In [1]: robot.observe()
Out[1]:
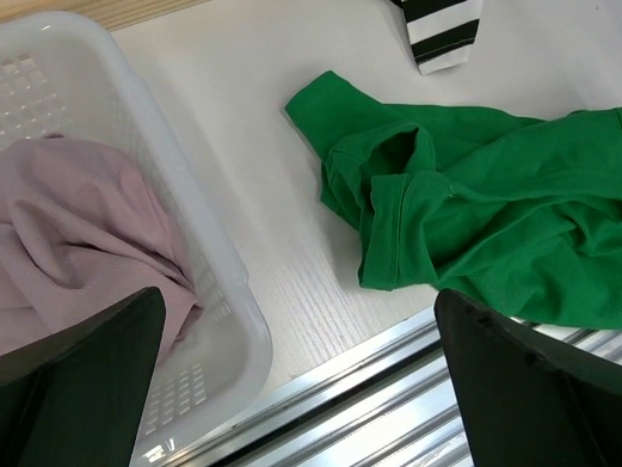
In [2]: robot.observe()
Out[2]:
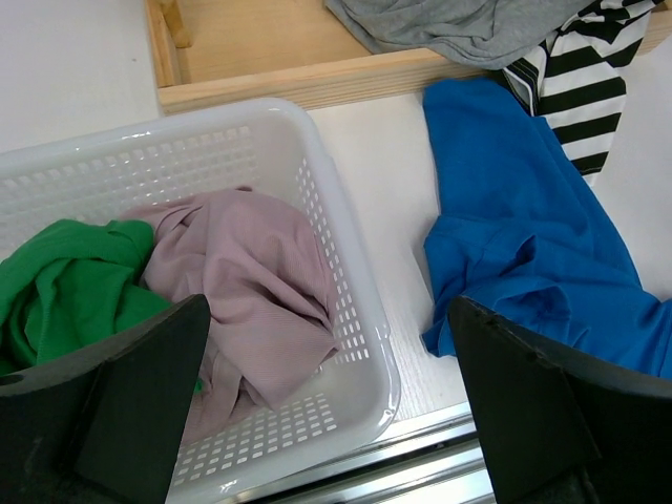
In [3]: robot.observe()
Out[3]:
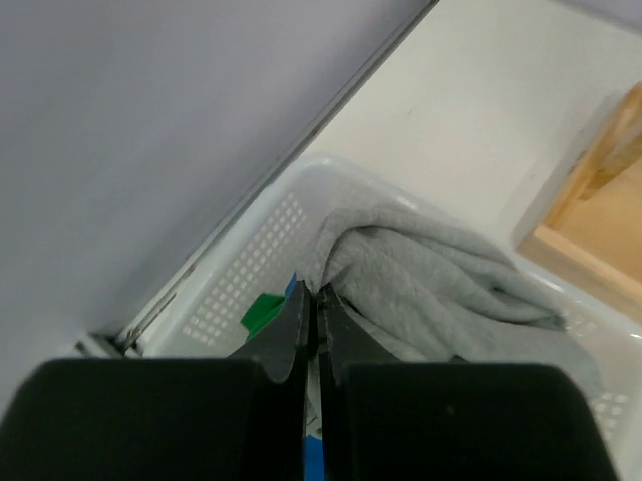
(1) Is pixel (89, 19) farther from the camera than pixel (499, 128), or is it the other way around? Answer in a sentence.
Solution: That's pixel (499, 128).
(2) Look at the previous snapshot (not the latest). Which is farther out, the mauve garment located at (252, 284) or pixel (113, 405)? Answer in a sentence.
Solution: The mauve garment located at (252, 284) is more distant.
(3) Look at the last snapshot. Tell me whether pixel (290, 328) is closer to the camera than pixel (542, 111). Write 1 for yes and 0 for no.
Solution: 1
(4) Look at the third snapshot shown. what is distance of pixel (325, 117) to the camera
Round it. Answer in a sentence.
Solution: Its depth is about 54 cm.
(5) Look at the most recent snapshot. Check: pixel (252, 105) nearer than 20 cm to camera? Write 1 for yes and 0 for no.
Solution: 0
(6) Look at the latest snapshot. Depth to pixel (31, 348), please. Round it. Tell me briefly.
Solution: Estimated at 39 cm.
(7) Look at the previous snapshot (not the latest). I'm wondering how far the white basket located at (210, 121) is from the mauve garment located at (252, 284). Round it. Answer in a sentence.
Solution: They're about 13 cm apart.
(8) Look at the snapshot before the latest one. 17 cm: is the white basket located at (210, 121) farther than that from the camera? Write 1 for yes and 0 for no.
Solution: 1
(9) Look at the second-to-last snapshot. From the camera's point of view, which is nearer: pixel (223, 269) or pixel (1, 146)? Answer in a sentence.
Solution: Pixel (223, 269) is nearer the lens.
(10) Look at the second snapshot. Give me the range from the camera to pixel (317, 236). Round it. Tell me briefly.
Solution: Approximately 32 cm.
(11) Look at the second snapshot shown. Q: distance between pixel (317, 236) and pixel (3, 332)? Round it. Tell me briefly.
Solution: approx 22 cm
